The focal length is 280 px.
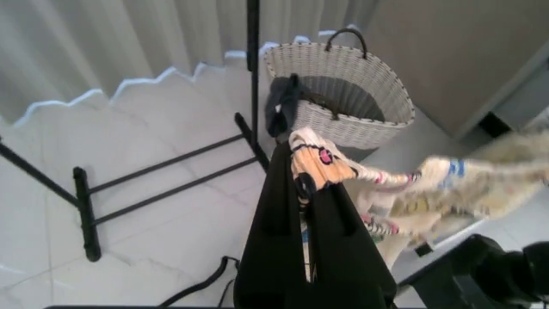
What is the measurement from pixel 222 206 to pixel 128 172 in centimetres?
42.7

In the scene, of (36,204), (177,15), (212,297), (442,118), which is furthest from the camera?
(442,118)

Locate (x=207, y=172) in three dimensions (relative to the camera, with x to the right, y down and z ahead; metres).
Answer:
(-0.282, 0.078, 1.181)

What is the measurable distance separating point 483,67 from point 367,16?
702 mm

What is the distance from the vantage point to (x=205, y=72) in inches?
59.65

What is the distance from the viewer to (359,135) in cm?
86.6

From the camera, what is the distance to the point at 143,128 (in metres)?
1.28

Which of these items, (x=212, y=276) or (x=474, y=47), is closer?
(x=212, y=276)

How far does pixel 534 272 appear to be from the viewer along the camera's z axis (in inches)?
17.85

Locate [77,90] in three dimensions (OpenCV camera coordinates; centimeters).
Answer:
(-94.1, -30.3, 131.3)

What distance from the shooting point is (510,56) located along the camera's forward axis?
1076 mm

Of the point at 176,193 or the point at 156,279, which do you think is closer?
the point at 156,279

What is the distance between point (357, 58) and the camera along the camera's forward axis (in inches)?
38.55

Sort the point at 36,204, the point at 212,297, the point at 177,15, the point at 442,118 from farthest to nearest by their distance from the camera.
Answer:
the point at 442,118
the point at 177,15
the point at 36,204
the point at 212,297

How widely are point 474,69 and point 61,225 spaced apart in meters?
1.77

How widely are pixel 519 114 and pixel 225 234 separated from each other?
4.550ft

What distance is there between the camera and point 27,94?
1.24m

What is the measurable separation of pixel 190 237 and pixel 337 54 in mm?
853

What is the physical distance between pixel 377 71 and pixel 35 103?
1.51 meters

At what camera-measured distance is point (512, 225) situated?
1137 mm

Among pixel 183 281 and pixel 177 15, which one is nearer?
pixel 183 281

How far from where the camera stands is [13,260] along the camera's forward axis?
93.6cm

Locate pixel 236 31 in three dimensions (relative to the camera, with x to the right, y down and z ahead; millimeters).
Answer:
(-199, -642, 1454)
